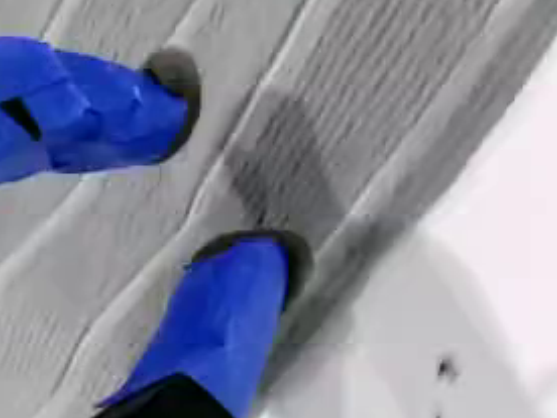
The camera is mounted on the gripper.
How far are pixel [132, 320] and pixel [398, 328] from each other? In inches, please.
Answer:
2.1 in
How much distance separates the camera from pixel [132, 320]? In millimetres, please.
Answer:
185 mm
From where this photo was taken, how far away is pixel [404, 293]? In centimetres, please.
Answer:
16.2 cm
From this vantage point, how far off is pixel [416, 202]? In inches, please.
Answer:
6.2 in
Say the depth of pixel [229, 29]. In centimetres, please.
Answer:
15.8 cm
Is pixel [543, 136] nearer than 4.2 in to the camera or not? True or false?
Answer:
False
